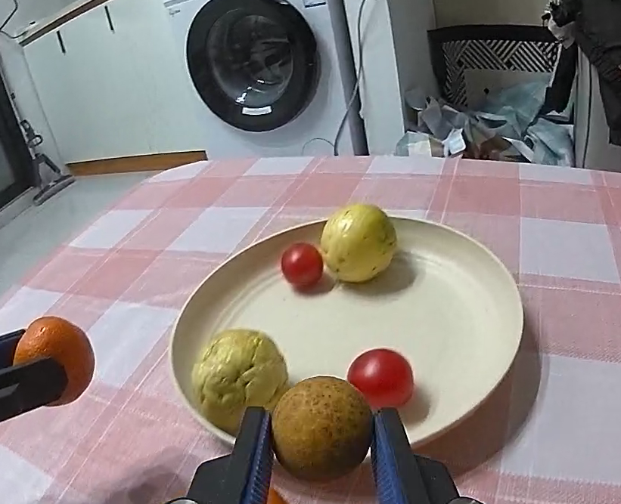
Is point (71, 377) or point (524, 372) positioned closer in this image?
point (71, 377)

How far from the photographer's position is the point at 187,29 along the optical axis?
54.02 inches

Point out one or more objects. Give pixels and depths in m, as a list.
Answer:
- brownish round fruit [321,428]: 0.102 m

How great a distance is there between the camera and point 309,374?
0.794ft

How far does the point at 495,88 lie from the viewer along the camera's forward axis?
1584 mm

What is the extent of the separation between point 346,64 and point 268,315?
45.16 inches

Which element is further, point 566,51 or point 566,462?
point 566,51

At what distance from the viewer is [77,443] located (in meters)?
0.231

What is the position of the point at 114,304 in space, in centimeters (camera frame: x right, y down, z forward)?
(-15.7, 3.9, 34.7)

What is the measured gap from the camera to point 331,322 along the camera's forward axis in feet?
0.900

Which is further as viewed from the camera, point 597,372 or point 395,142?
point 395,142

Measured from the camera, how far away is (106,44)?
1.680 m

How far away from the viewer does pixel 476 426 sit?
7.68 inches

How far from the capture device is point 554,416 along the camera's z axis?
7.40 inches

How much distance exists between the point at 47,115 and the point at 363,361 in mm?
2497

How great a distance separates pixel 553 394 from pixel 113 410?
24.7 centimetres

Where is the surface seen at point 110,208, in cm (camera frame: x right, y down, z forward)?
(-24.4, -5.9, 53.1)

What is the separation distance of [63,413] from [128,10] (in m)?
1.753
